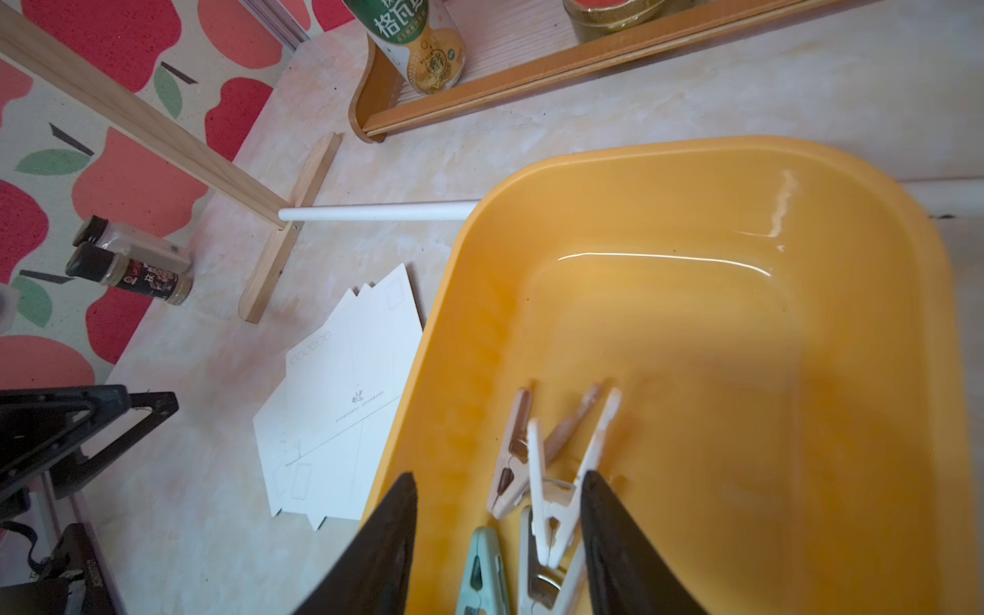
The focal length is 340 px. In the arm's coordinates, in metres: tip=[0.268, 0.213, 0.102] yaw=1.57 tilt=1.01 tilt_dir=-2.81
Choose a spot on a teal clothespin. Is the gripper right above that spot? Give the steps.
Teal clothespin: pixel (483, 592)
Where the gripper would land: (552, 491)
Offset right in the picture ≈ -0.045 m
Offset up in the picture ≈ -0.039 m
Picture right, in the arm's axes = (cos(yaw), sin(yaw)) = (cos(1.57), sin(1.57)) = (0.001, 1.000)
Picture up, in the arm's axes = (-sin(yaw), cos(yaw)) = (-1.000, 0.001)
Move = offset right × picture right + offset up × picture up = -0.045 × (0.001, 1.000) + (-0.039) × (-1.000, 0.001) = (0.039, -0.045) m
Goal = tip + move = (0.268, 0.213) + (0.039, -0.045) = (0.307, 0.168) m
Length of the move = √(0.039² + (-0.045)²) = 0.060 m
Lined up (within 0.02 m)? 0.060 ≥ 0.02, so no
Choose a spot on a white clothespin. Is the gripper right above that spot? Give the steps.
White clothespin: pixel (555, 498)
Where the gripper would land: (552, 491)
Offset right in the picture ≈ 0.001 m
Offset up in the picture ≈ -0.002 m
Picture right, in the arm's axes = (cos(yaw), sin(yaw)) = (cos(1.57), sin(1.57)) = (0.001, 1.000)
Picture up, in the arm's axes = (-sin(yaw), cos(yaw)) = (-1.000, 0.001)
Move = offset right × picture right + offset up × picture up = 0.001 × (0.001, 1.000) + (-0.002) × (-1.000, 0.001) = (0.002, 0.001) m
Goal = tip + move = (0.268, 0.213) + (0.002, 0.001) = (0.270, 0.214) m
Length of the move = √(0.002² + 0.001²) = 0.002 m
Lined up (within 0.02 m)? 0.002 < 0.02, so yes
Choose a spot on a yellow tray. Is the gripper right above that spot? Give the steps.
Yellow tray: pixel (729, 276)
Where the gripper would land: (552, 491)
Offset right in the picture ≈ 0.082 m
Offset up in the picture ≈ 0.086 m
Picture right, in the arm's axes = (cos(yaw), sin(yaw)) = (cos(1.57), sin(1.57)) = (0.001, 1.000)
Picture up, in the arm's axes = (-sin(yaw), cos(yaw)) = (-1.000, 0.001)
Move = offset right × picture right + offset up × picture up = 0.082 × (0.001, 1.000) + 0.086 × (-1.000, 0.001) = (-0.086, 0.082) m
Goal = tip + move = (0.268, 0.213) + (-0.086, 0.082) = (0.182, 0.295) m
Length of the move = √((-0.086)² + 0.082²) = 0.119 m
Lined up (within 0.02 m)? 0.119 ≥ 0.02, so no
